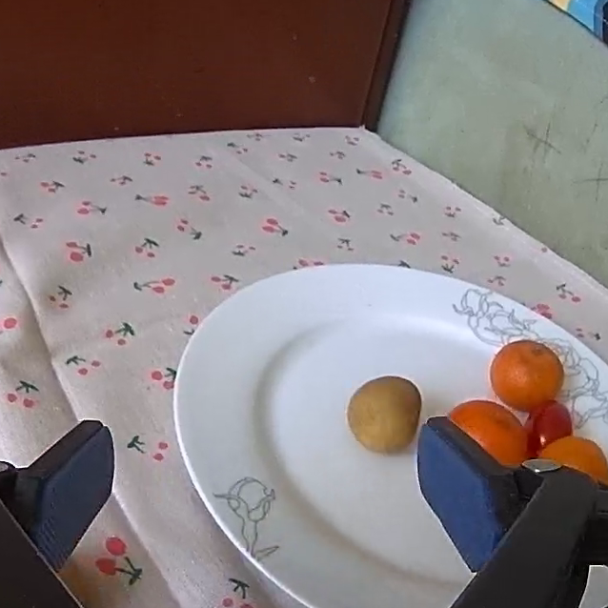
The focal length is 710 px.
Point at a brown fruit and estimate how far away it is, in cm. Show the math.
Location: (383, 414)
Edges: (384, 375), (384, 455)
Span in the image = 455 − 375 = 80 px
True span ≈ 2.9 cm
Distance = focal length × true span / span in the image = 710 × 2.9 / 80 = 25.7 cm
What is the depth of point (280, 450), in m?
0.243
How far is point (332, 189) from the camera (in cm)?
42.9
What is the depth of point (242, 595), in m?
0.195
